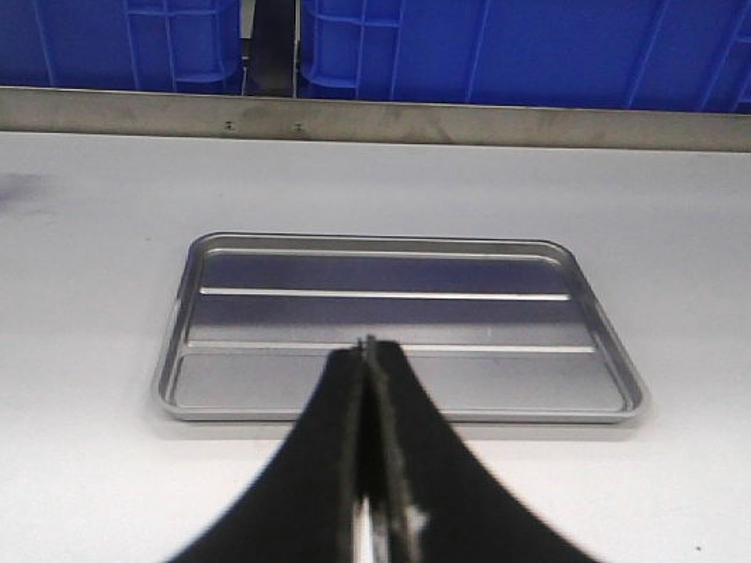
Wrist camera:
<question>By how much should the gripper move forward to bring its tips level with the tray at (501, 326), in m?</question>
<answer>0.243 metres</answer>
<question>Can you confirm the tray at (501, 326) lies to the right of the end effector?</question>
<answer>yes</answer>
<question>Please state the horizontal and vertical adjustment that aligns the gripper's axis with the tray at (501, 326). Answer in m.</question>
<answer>0.077 metres to the right / 0.127 metres down</answer>
